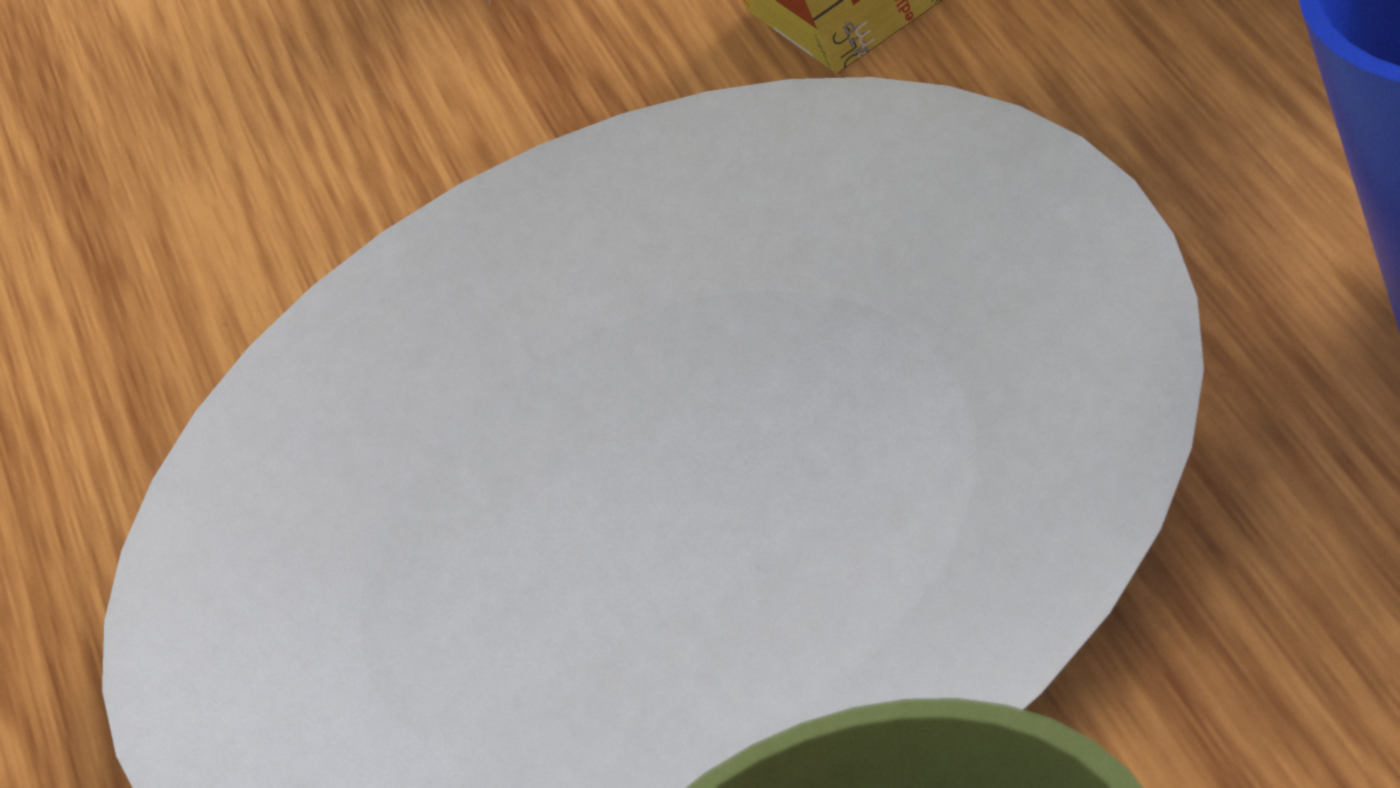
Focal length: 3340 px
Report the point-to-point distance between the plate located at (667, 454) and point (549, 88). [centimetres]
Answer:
13.5
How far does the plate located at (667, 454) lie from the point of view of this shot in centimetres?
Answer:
62.2
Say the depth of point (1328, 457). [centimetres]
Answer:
56.7
